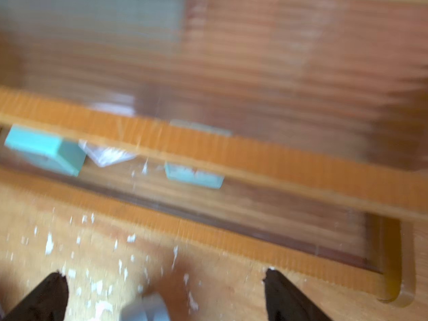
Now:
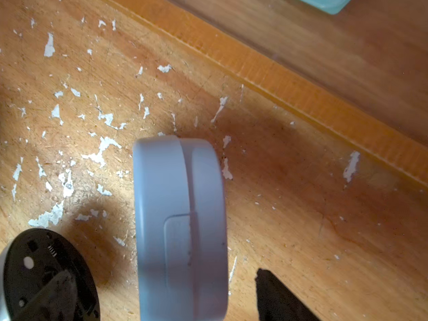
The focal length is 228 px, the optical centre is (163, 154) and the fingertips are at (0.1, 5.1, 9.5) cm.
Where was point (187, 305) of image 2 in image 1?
out of view
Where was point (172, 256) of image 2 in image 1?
out of view
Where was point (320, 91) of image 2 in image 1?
[228, 234]
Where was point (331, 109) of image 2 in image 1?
[237, 243]
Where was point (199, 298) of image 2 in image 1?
out of view
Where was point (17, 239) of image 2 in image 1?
out of view
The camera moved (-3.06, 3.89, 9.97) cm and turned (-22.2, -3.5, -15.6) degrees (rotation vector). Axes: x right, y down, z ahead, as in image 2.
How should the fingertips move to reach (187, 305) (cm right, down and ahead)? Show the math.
Same point in image 1: out of view, so can't triangulate
Depth ≈ 9.3 cm
Right of the camera ≈ 1.0 cm
Down from the camera ≈ 5.8 cm
From the fingertips = (right, down, depth) − fingertips = (1.0, 5.8, 9.3) − (0.1, 5.1, 9.5) = (0.9, 0.7, -0.2) cm
Would closing now pinch that exact spot? yes
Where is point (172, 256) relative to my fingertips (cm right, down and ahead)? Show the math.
Same point in image 1: out of view, so can't triangulate
Depth ≈ 9.1 cm
Right of the camera ≈ 0.4 cm
Down from the camera ≈ 3.8 cm
From the fingertips = (right, down, depth) − fingertips = (0.4, 3.8, 9.1) − (0.1, 5.1, 9.5) = (0.3, -1.3, -0.4) cm
Would closing now pinch that exact spot? maybe
